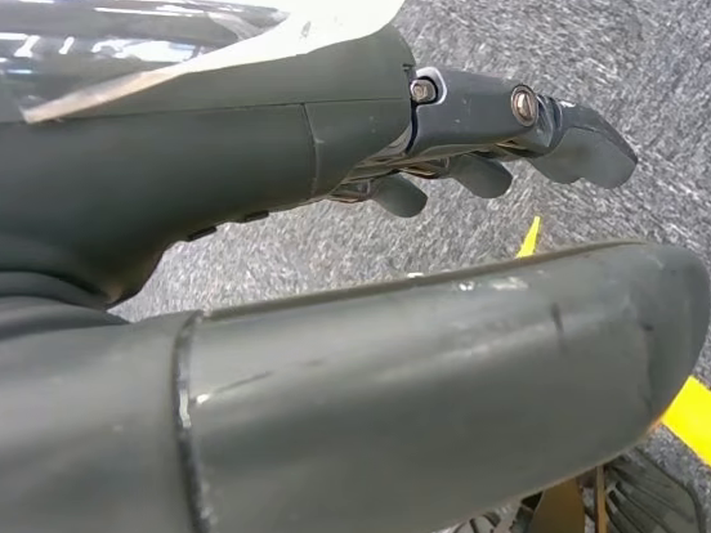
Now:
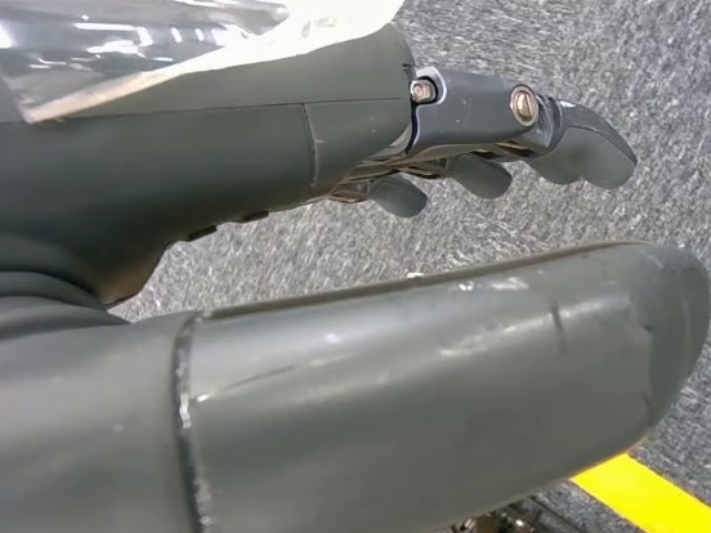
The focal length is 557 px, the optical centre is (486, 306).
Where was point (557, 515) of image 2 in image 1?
[636, 448]
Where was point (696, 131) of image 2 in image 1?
out of view
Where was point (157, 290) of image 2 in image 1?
hidden
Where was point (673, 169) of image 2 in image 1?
out of view
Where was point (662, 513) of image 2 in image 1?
out of view
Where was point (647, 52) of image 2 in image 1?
out of view
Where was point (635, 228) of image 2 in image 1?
out of view
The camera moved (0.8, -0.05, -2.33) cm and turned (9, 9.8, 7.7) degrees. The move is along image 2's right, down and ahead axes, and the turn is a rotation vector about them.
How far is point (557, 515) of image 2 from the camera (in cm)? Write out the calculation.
Match in image 1: (636, 448)
Lens distortion: small
With the camera's turn undone = (636, 448) rotated by (-9, -9.8, -7.7) degrees = (566, 523)
Shift in x = 566 - 557 = 9 px, too small to triangulate
Estimated depth ≈ 65.2 cm
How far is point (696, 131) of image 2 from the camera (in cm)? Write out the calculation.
Match in image 1: out of view, so can't triangulate
Estimated depth ≈ 69.3 cm
